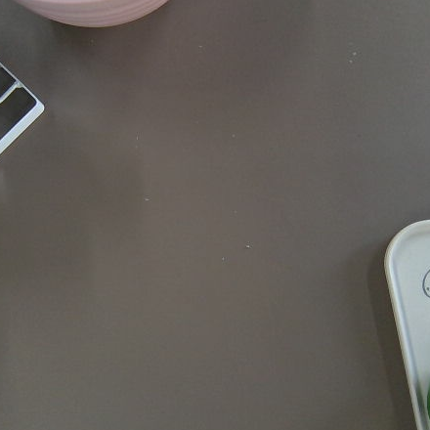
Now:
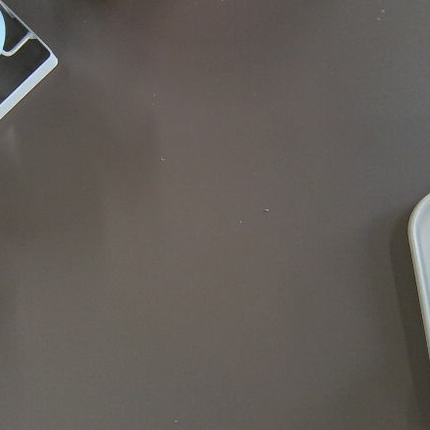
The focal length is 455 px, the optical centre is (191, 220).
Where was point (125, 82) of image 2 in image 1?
[109, 126]
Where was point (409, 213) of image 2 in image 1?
[386, 246]
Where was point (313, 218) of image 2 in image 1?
[292, 253]
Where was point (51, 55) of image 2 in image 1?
[37, 102]
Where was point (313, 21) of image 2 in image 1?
[288, 63]
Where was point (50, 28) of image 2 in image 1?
[36, 76]
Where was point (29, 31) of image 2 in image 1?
[16, 80]
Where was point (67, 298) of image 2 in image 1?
[57, 337]
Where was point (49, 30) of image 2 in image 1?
[35, 78]
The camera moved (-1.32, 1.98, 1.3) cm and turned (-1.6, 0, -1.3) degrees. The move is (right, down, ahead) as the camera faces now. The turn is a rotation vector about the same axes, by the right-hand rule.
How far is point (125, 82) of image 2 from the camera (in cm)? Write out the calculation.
Match in image 1: (109, 126)
Lens distortion: small
Without the rotation = (109, 126) rotated by (1.6, 0, 1.3) degrees = (111, 111)
Shift in y = 111 - 82 = 29 px
Pixels from centre = 111 - 220 = -109 px
Depth = (focal length * move down - pixels from centre * move ahead) / shift = (455 * 1.98 - (-109) * 1.3) / 29 = (900.9 - (-141.7)) / 29 = 1042.6 / 29 = 36.0 cm
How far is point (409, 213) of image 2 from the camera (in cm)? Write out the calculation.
Match in image 1: (386, 246)
Lens distortion: small
Without the rotation = (386, 246) rotated by (1.6, 0, 1.3) degrees = (385, 238)
Shift in y = 238 - 213 = 25 px
Pixels from centre = 238 - 220 = 18 px
Depth = (focal length * move down - pixels from centre * move ahead) / shift = (455 * 1.98 - 18 * 1.3) / 25 = (900.9 - 23.4) / 25 = 877.5 / 25 = 35.1 cm
